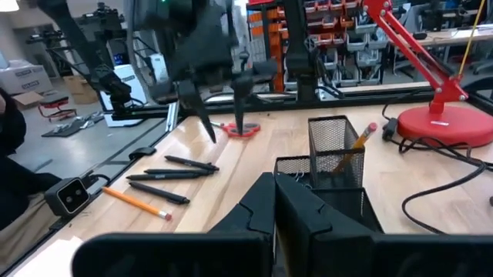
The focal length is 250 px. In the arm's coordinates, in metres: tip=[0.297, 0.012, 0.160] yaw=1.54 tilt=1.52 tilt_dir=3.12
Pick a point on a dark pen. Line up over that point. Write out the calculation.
Dark pen: at (177, 199)
Where the gripper would land: below the image
Gap right in the image ≈ -0.145 m
Gap up in the image ≈ 0.230 m
Image right, in the arm's axes = (cos(yaw), sin(yaw)) = (cos(1.54), sin(1.54)) = (0.031, 1.000)
Image up, in the arm's axes = (-sin(yaw), cos(yaw)) = (-1.000, 0.031)
Move = gap right * image right + gap up * image up = -0.145 * (0.031, 1.000) + 0.230 * (-1.000, 0.031) = (-0.234, -0.138) m
Goal = tip + move = (0.297, 0.012) + (-0.234, -0.138) = (0.063, -0.126) m
Length of the move = sqrt((-0.234)^2 + (-0.138)^2) = 0.272 m
Lined up before the move (within 0.02 m)? 0.272 >= 0.02, so no
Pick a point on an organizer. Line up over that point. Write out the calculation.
Organizer: at (348, 200)
Where the gripper would land: below the image
Gap right in the image ≈ 0.089 m
Gap up in the image ≈ 0.148 m
Image right, in the arm's axes = (cos(yaw), sin(yaw)) = (cos(1.54), sin(1.54)) = (0.031, 1.000)
Image up, in the arm's axes = (-sin(yaw), cos(yaw)) = (-1.000, 0.031)
Move = gap right * image right + gap up * image up = 0.089 * (0.031, 1.000) + 0.148 * (-1.000, 0.031) = (-0.145, 0.094) m
Goal = tip + move = (0.297, 0.012) + (-0.145, 0.094) = (0.152, 0.106) m
Length of the move = sqrt((-0.145)^2 + 0.094^2) = 0.173 m
Lined up before the move (within 0.02 m)? 0.173 >= 0.02, so no
